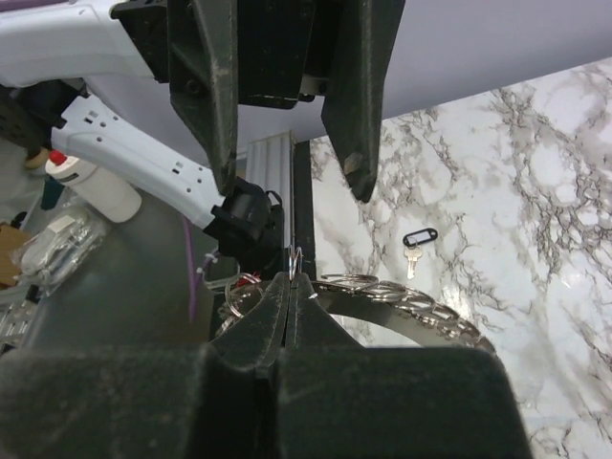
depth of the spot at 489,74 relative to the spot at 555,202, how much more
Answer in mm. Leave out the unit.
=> 175
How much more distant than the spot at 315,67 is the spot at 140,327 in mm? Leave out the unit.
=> 408
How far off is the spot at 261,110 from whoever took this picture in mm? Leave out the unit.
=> 723
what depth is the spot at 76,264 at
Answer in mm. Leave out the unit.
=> 714
